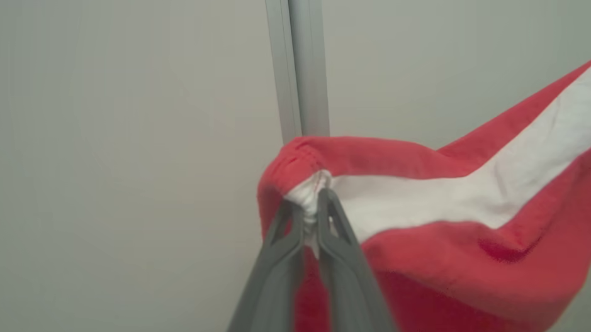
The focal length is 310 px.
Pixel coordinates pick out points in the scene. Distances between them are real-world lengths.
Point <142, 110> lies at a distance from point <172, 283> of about 18.9 cm.
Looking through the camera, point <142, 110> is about 31.0 cm away.
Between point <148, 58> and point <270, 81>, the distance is 13.2 cm.
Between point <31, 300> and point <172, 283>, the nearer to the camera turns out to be point <31, 300>.
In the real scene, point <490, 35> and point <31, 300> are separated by 76.5 cm, point to point.
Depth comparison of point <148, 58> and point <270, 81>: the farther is point <270, 81>.
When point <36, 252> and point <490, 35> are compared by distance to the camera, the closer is point <36, 252>.
